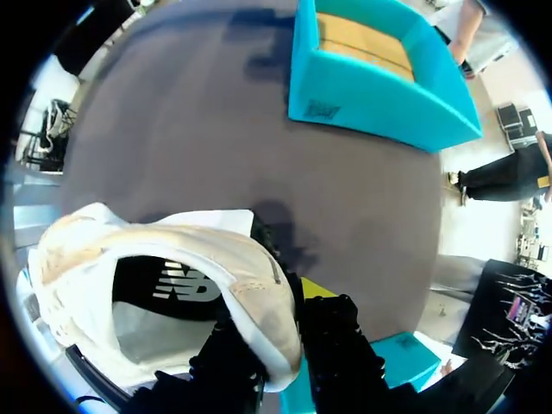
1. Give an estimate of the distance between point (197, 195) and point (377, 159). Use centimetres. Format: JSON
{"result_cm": 28.3}
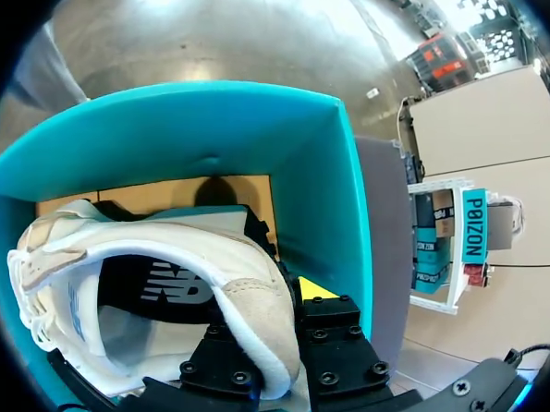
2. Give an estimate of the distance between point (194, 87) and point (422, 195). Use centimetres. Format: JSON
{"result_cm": 128.7}
